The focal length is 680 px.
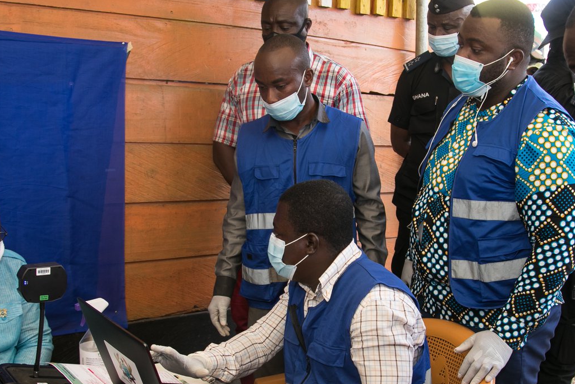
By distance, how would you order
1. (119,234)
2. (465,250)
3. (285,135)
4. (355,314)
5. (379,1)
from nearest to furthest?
1. (355,314)
2. (465,250)
3. (285,135)
4. (119,234)
5. (379,1)

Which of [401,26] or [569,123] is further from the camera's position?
[401,26]

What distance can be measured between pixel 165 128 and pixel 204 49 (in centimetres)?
44

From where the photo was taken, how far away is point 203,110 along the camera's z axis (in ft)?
11.2

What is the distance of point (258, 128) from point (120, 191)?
0.82m

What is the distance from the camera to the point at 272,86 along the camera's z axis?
2584mm

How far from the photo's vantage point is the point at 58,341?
10.3 feet

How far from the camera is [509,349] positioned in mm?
2057

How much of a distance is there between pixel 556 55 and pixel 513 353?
1454mm

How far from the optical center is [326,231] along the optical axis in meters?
1.92

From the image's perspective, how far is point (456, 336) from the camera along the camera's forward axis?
211 cm

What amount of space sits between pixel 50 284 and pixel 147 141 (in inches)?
62.2

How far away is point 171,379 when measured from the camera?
1833 millimetres

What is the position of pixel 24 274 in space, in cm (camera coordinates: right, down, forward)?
(-67, 21, 173)

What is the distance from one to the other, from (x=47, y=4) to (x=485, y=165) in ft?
6.47

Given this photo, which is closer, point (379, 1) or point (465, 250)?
point (465, 250)

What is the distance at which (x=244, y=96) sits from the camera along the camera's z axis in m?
3.17

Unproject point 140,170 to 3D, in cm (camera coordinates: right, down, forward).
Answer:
(-70, -10, 327)

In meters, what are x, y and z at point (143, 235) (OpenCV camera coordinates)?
(-0.69, 0.21, 3.30)

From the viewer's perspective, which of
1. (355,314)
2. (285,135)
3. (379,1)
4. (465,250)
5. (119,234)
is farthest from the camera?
(379,1)

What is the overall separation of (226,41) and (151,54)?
41cm

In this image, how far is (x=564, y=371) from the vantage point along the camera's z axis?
2.94m

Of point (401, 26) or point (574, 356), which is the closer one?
point (574, 356)
